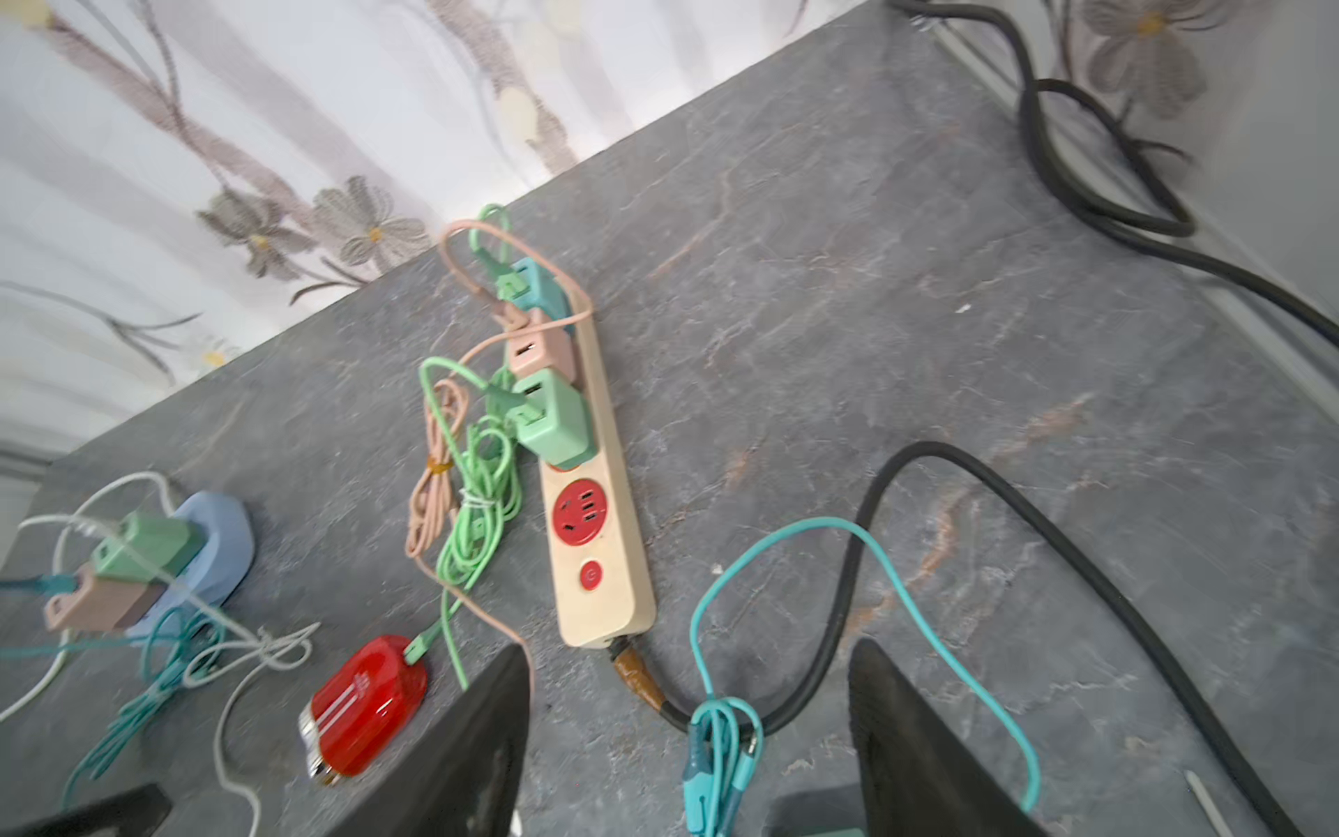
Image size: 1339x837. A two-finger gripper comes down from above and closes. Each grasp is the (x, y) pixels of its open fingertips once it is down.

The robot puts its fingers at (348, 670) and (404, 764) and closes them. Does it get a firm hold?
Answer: Yes

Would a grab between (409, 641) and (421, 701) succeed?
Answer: No

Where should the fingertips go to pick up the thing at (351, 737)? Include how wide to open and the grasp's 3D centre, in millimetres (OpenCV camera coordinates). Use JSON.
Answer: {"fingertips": [[337, 792], [395, 622]], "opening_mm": 89, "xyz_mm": [-199, 176, 300]}

